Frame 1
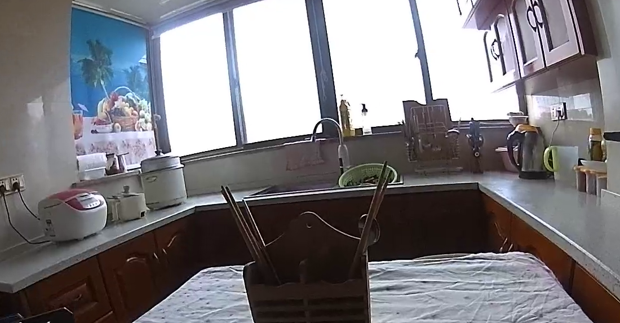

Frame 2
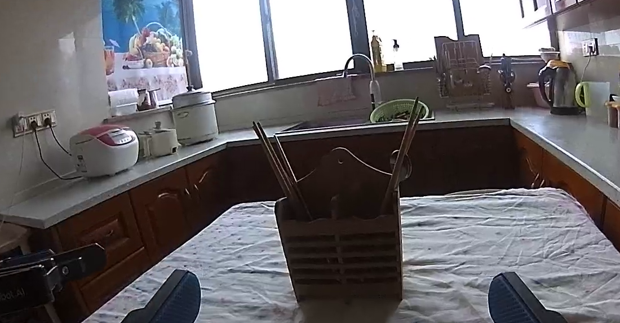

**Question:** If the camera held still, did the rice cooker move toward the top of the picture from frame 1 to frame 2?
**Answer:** Yes

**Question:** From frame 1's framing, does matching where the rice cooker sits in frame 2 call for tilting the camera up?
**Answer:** No

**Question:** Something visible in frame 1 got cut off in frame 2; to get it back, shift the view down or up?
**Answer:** Up

